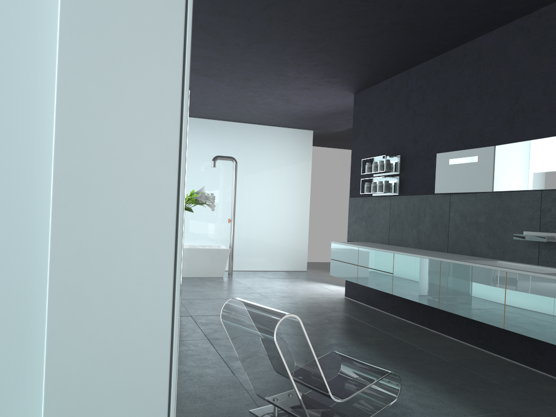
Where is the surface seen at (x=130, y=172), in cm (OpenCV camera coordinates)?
(-47, -15, 152)

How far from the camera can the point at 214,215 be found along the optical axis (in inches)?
474

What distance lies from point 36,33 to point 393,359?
15.8 ft

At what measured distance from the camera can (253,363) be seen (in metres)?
3.36

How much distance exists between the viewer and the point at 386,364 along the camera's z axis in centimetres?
496

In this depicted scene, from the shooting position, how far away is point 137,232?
1.53 meters

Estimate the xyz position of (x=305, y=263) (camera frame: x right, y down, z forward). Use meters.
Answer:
(0.73, 1.19, 12.89)

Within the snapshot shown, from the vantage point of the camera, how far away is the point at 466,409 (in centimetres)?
385

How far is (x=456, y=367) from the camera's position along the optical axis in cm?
495

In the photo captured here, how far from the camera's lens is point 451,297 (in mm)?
5130

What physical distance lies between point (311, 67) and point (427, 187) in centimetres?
257

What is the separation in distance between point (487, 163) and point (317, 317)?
3.17m

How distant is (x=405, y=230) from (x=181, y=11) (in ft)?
20.2

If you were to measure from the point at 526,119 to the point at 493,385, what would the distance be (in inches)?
111

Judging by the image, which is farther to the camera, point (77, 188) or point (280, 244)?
point (280, 244)

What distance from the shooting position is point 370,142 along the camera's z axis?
835 cm

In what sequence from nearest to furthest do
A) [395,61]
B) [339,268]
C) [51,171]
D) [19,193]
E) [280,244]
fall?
1. [19,193]
2. [51,171]
3. [395,61]
4. [339,268]
5. [280,244]

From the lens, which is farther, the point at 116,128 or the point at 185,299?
the point at 185,299

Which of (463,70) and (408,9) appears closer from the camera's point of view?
(408,9)

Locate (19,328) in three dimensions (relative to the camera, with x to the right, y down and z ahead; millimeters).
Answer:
(-538, 228, 1003)

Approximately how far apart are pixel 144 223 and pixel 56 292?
1.09 feet

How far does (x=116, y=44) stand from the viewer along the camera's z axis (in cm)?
149

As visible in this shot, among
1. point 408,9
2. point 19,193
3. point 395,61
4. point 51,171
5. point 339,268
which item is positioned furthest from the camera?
point 339,268
